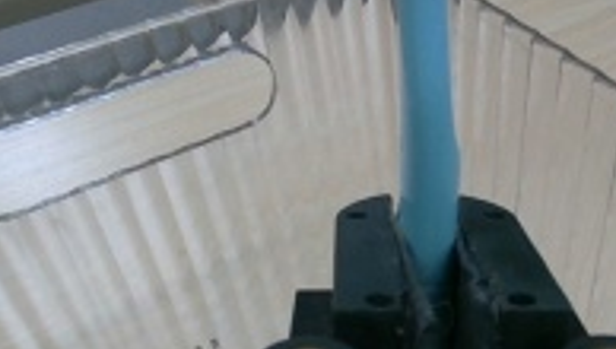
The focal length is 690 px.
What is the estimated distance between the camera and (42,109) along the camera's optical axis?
0.11m

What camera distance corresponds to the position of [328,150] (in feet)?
0.45

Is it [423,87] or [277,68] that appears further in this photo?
[277,68]

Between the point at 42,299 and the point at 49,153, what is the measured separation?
2.9cm

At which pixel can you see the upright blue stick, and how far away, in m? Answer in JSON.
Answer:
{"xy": [423, 61], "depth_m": 0.087}

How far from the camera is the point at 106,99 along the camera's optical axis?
0.11 metres

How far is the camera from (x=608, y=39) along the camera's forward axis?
336 mm

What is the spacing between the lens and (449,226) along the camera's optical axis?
0.09 m

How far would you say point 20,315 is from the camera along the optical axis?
12.4cm

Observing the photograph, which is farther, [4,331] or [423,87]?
[4,331]

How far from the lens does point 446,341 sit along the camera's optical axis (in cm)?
9.0

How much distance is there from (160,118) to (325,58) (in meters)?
0.03

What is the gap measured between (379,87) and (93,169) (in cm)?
5.3

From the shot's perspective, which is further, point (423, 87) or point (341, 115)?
point (341, 115)

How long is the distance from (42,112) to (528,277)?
0.08 metres

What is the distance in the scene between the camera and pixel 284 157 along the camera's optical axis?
133 millimetres

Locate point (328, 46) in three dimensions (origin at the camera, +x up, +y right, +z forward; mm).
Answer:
(23, 4, 125)

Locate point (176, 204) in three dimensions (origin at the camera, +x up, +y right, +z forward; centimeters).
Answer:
(-0.6, -2.4, 12.8)
